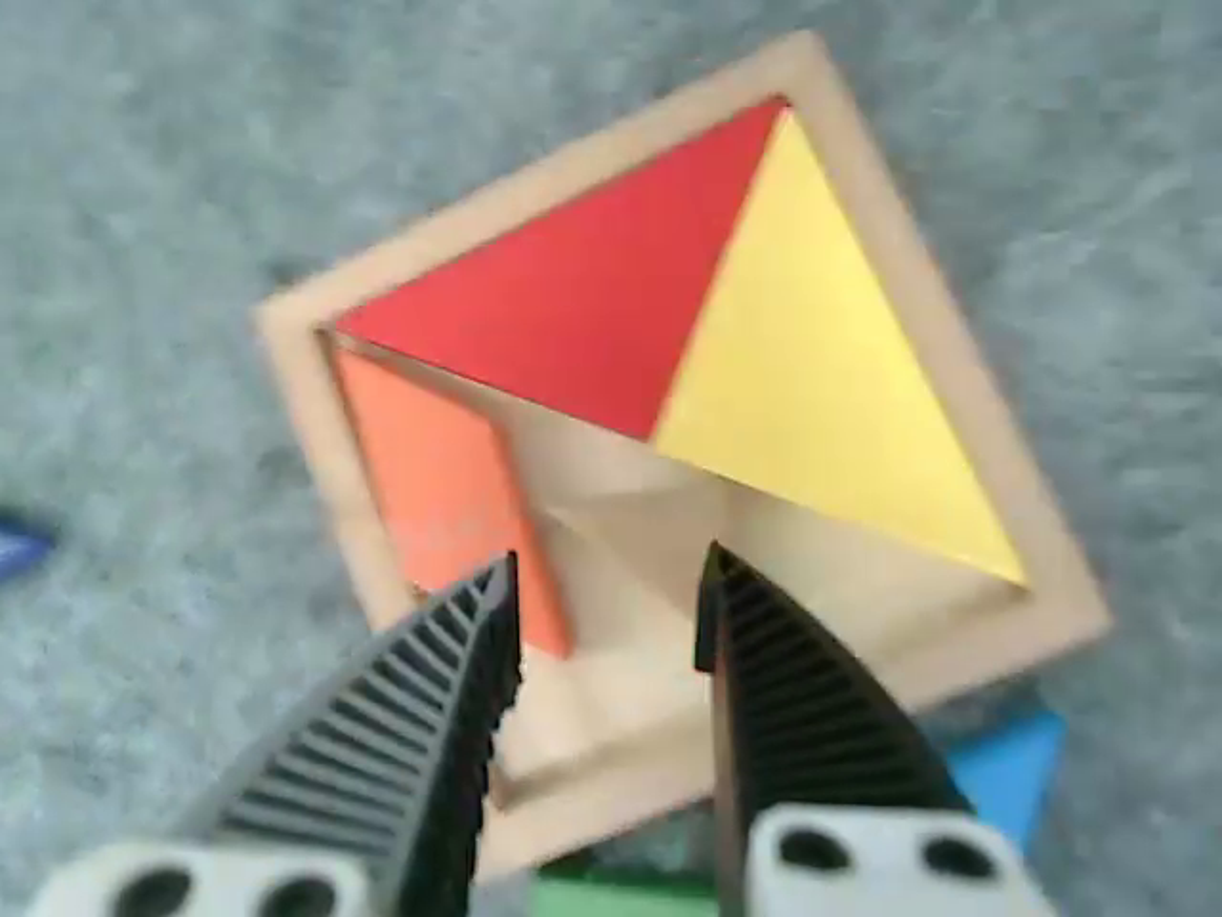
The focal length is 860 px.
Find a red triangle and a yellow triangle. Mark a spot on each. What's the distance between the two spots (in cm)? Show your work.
Red triangle: at (569, 314), depth ≈ 16.6 cm
Yellow triangle: at (804, 400), depth ≈ 15.9 cm
Difference across the image ≈ 4.7 cm
Depth difference = 16.6 - 15.9 = 0.7 cm
Distance = √(difference across the image² + depth difference²) = √(4.7² + 0.7²) = 4.8 cm
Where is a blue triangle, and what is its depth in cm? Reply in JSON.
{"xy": [1003, 768], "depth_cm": 14.8}
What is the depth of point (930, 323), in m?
0.158
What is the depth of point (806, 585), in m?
0.159
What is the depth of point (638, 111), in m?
0.176
